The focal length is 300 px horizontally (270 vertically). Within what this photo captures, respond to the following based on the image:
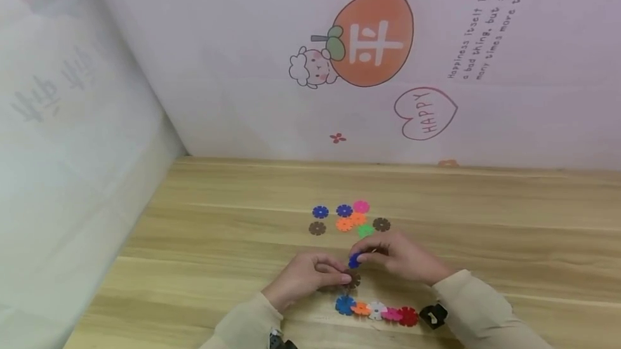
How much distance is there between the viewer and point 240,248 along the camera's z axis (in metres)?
0.562

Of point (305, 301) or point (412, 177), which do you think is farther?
point (412, 177)

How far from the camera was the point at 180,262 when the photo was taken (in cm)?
53.1

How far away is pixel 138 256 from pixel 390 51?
0.592m

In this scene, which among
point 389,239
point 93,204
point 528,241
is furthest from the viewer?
point 528,241

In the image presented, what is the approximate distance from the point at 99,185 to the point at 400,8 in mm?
563

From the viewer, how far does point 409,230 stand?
0.581 m

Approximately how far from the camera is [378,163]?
0.715 m

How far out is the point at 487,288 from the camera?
1.208 ft

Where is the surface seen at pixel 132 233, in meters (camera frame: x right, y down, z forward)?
(-0.356, 0.132, 0.582)

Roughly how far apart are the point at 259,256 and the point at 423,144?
1.371 feet

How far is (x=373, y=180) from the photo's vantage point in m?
0.671

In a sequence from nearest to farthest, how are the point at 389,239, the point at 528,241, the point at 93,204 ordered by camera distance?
the point at 389,239 < the point at 93,204 < the point at 528,241

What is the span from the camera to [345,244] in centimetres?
56.1

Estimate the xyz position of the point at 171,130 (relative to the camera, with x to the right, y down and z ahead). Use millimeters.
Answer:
(-338, -118, 712)

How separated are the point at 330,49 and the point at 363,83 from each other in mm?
88

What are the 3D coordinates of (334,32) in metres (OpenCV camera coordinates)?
(0.037, -0.242, 0.469)

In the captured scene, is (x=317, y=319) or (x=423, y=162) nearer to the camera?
(x=317, y=319)

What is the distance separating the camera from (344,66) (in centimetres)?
51.3

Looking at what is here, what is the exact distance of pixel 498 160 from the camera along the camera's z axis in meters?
0.681

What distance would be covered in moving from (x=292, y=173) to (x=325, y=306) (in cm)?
32.6

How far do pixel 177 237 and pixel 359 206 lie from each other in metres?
0.368

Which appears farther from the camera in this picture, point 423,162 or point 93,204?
point 423,162
